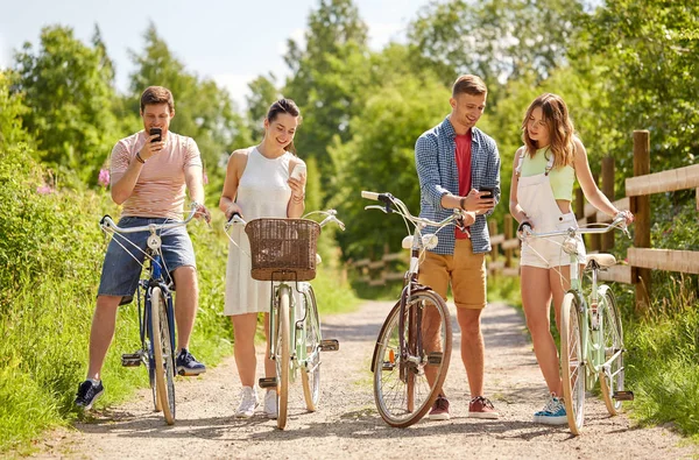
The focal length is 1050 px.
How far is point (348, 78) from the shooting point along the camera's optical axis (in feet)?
179

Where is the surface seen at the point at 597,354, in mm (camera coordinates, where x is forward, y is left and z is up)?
(6012, -1423, -717)

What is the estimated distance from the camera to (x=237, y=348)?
21.8 feet

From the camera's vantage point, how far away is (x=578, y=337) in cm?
577

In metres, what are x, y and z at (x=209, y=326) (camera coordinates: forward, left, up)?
(10.32, 1.39, -0.95)

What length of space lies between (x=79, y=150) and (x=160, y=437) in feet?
110

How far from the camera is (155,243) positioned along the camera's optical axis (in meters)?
6.23

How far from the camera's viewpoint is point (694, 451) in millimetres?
5066

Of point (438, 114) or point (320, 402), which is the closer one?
point (320, 402)

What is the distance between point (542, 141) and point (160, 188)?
2.36 m

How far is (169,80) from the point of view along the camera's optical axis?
2108 inches

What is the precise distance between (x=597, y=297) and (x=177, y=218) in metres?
2.63

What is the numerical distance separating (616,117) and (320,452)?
11025mm

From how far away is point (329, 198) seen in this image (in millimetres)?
51312

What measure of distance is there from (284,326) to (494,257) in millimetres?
19018

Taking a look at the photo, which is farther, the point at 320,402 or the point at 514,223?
the point at 514,223

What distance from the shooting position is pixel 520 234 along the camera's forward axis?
607 centimetres

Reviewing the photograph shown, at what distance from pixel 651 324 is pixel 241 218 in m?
3.61

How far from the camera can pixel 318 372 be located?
692 cm

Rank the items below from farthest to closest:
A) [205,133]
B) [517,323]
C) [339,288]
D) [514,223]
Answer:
[205,133] → [514,223] → [339,288] → [517,323]

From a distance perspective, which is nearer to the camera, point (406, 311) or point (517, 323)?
point (406, 311)

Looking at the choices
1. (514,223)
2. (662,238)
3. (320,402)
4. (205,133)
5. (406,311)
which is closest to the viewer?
(406,311)

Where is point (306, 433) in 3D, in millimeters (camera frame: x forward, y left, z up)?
(5879, 239, -1146)
